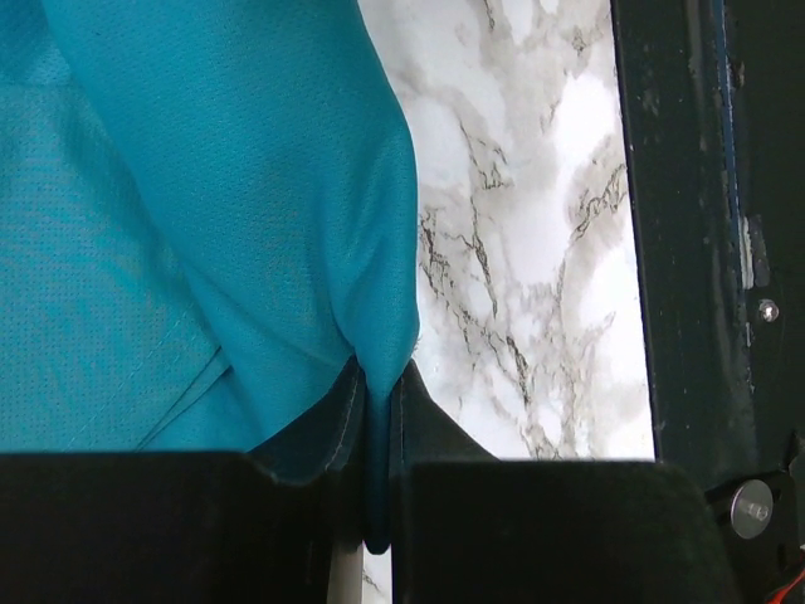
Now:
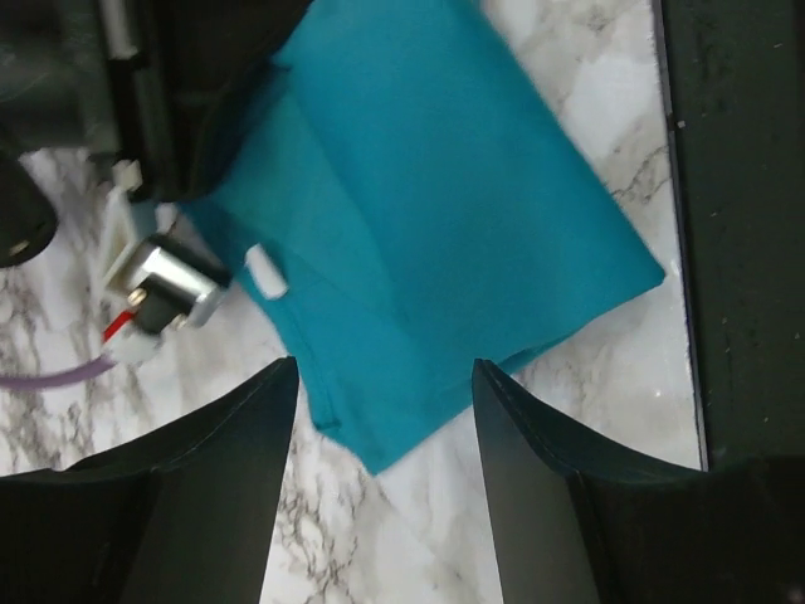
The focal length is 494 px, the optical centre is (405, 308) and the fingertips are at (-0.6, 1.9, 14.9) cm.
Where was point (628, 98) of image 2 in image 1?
[600, 117]
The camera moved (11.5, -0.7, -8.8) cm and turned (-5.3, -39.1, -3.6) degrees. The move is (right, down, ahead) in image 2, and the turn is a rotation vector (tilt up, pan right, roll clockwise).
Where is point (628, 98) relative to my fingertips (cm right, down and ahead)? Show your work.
Same point in image 1: (600, 117)
Lens distortion: small
Corrected for the turn = (600, 117) rotated by (5.3, 39.1, 3.6) degrees = (1373, -115)
Shift in x = 1373 − 628 = 745 px
Pixels from centre = 1373 − 405 = 968 px
Depth = (focal length × move right − pixels from centre × move ahead) / shift = (494 × 11.5 − 968 × (-8.8)) / 745 = (5681 − (-8518.4)) / 745 = 14199.4 / 745 = 19.1 cm
Right of the camera = (x − centre x) × depth / focal length = (628 − 405) × 19.1 / 494 = 8.6 cm
Down from the camera = (y − centre y) × depth / focal length = (98 − 308) × 19.1 / 494 = -8.1 cm
From the fingertips = (right, down, depth) − fingertips = (8.6, -8.1, 19.1) − (-0.6, 1.9, 14.9) = (9.2, -10.0, 4.2) cm
Between the fingers? no
